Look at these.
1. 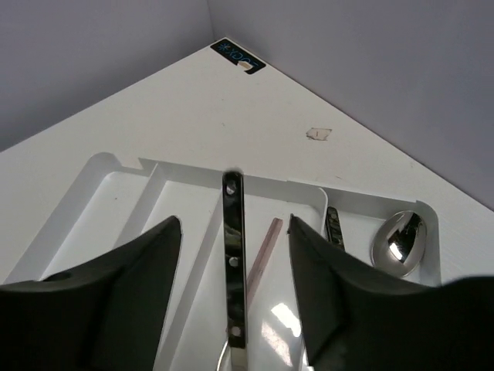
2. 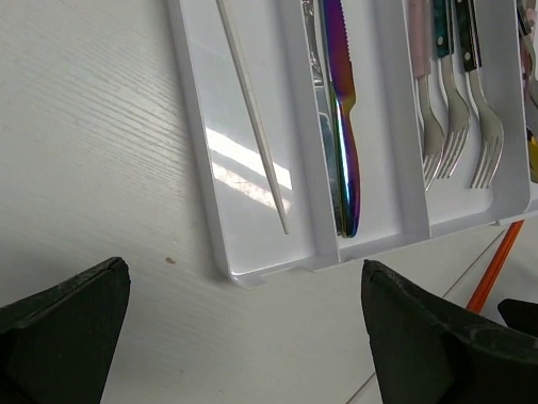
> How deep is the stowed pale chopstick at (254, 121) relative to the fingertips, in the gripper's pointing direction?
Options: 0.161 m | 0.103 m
0.161 m
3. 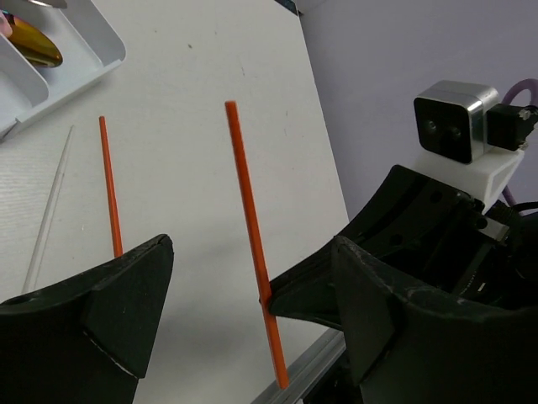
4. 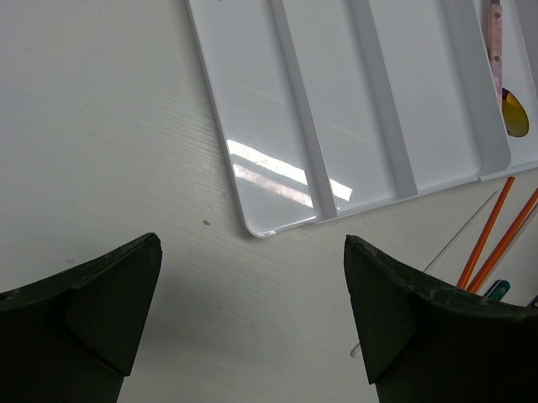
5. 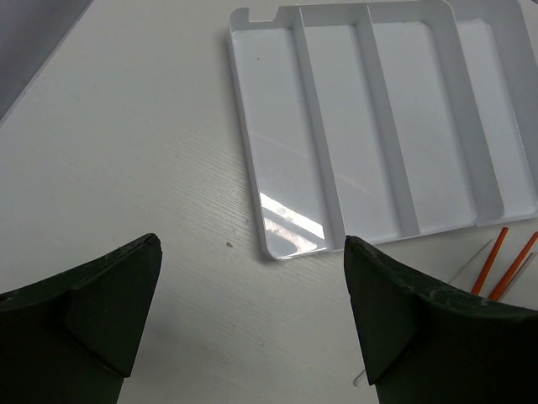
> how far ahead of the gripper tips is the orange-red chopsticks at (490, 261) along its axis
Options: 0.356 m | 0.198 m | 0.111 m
0.111 m
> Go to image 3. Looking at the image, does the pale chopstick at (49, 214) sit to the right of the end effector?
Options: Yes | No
No
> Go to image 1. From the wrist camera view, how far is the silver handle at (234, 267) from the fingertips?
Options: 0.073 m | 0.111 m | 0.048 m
0.048 m
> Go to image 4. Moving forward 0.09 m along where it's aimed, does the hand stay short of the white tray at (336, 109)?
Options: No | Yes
Yes
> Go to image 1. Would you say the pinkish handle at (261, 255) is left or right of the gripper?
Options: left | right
right
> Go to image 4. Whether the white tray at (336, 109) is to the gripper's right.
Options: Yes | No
Yes
